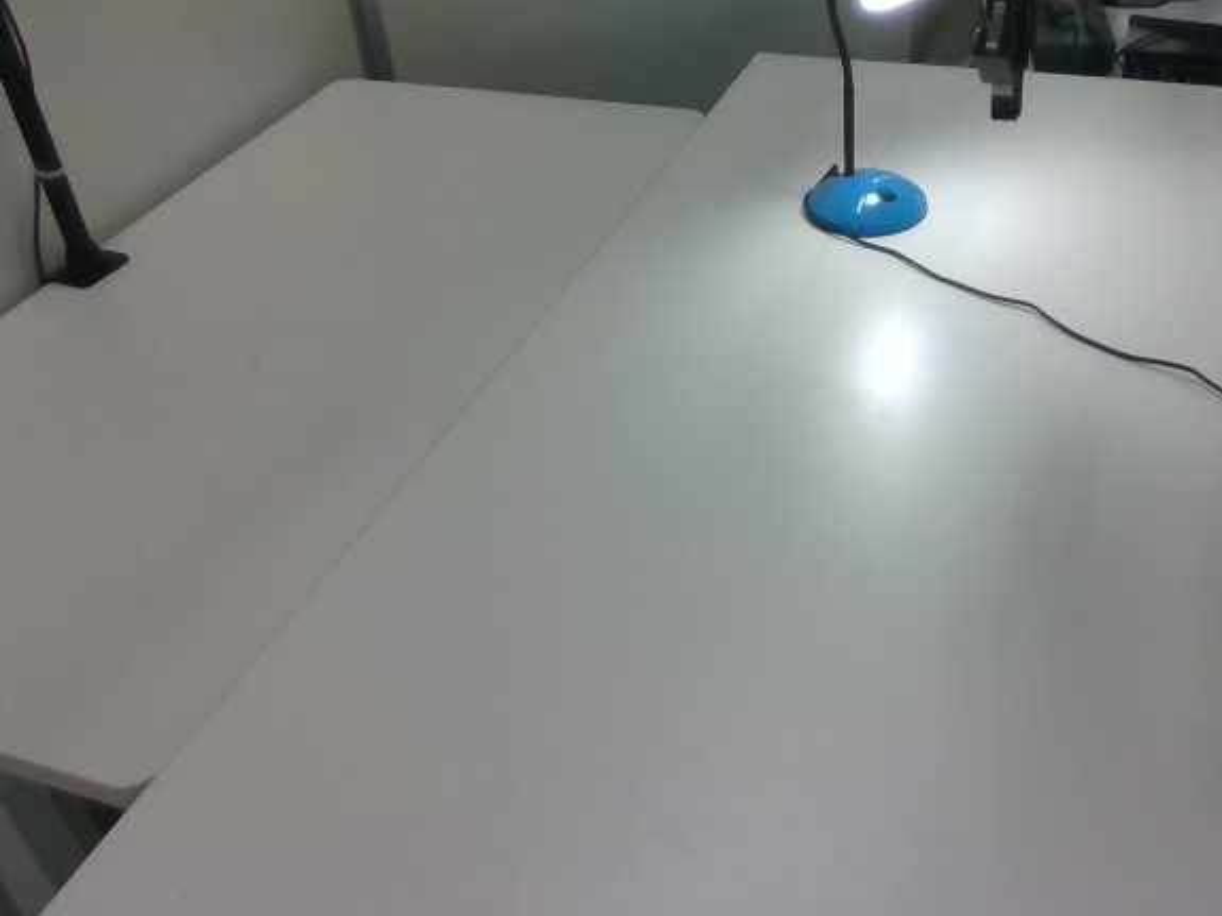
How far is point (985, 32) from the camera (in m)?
1.00
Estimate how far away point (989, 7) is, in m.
0.96
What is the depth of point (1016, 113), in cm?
104.3
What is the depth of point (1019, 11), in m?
0.97
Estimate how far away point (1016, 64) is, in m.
1.01
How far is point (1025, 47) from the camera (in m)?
0.99
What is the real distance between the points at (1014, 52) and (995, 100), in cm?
4.7
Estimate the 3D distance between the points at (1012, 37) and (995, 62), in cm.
3.0
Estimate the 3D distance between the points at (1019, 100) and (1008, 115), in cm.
1.4
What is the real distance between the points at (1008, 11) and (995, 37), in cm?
2.0
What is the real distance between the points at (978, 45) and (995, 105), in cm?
8.6
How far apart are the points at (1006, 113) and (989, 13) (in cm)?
10.1
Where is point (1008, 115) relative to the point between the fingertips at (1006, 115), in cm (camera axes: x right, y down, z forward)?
-0.2, 0.4, -1.7
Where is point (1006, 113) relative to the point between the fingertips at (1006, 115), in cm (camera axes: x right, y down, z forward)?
-0.4, 0.2, -1.7
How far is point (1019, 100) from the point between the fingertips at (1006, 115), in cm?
2.1
